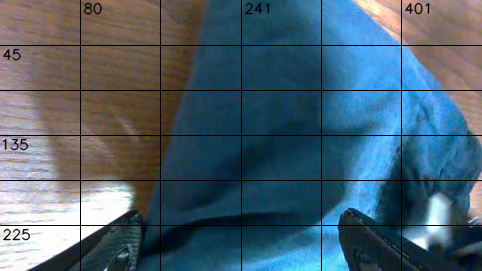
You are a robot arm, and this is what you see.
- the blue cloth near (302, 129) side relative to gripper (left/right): Right
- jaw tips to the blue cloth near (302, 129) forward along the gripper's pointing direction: 55 mm
